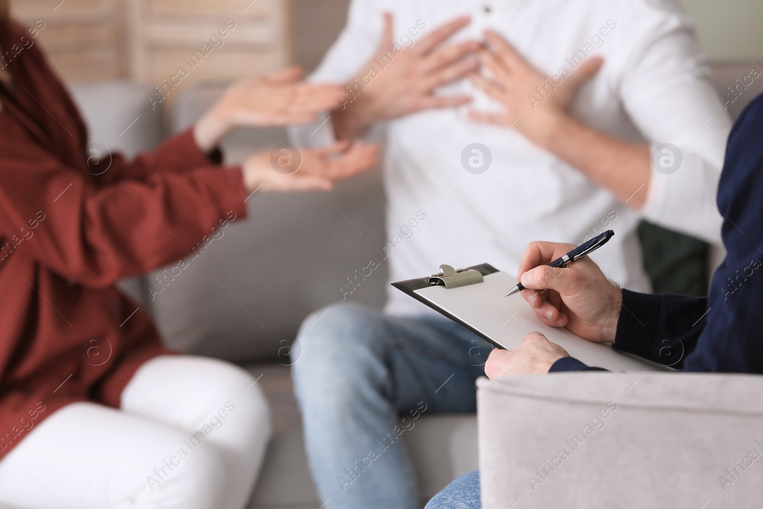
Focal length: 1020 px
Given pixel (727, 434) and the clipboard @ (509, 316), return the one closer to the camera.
pixel (727, 434)
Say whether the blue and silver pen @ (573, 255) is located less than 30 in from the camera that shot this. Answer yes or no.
no
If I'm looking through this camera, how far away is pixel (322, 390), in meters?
~1.427 m
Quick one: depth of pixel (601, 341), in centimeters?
~105.9 cm
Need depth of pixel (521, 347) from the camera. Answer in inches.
~37.5 in
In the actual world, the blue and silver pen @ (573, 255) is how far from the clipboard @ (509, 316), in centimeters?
~8.7 cm
